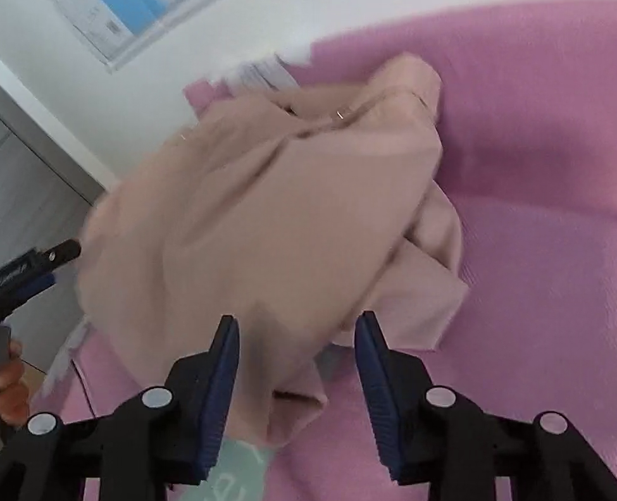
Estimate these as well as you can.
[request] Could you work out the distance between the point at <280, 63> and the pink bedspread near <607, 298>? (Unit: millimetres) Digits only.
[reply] 287
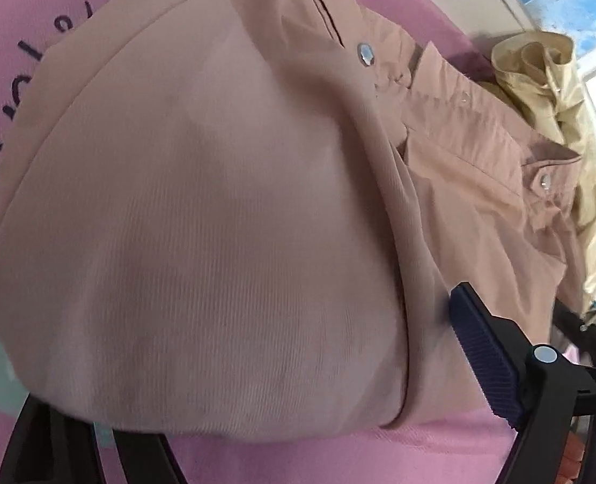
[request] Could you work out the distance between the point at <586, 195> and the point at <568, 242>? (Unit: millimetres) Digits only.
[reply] 88
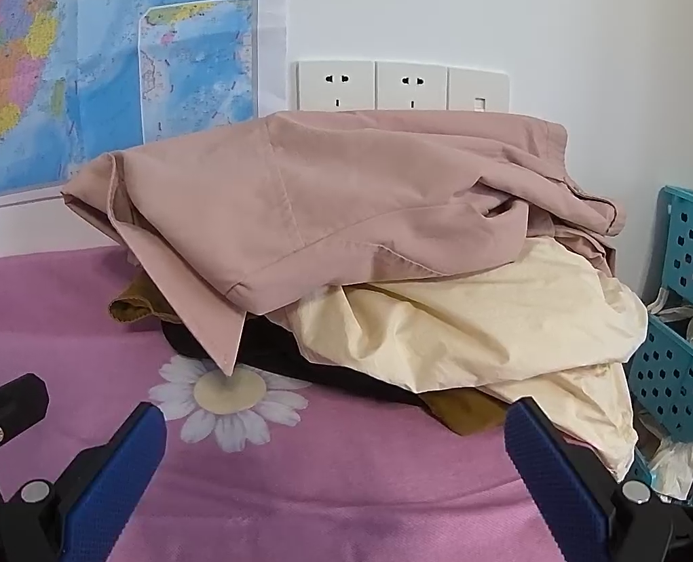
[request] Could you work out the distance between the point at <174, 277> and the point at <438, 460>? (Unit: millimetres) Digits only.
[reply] 224
